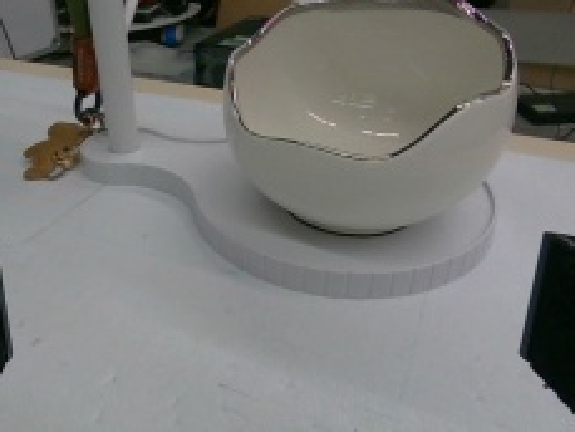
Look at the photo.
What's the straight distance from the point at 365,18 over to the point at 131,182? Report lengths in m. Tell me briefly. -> Estimated: 0.165 metres.
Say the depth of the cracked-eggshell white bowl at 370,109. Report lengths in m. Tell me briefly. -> The camera is 0.320 metres from the cracked-eggshell white bowl at 370,109.
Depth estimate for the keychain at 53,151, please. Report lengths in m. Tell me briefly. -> 0.352 metres or so.
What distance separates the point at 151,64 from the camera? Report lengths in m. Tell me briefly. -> The depth is 2.596 metres.
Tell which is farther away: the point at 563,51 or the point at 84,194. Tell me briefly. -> I'd go with the point at 563,51.
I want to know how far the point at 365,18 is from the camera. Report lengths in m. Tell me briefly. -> About 0.299 metres from the camera.
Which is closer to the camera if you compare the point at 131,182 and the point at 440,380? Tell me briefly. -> The point at 440,380.
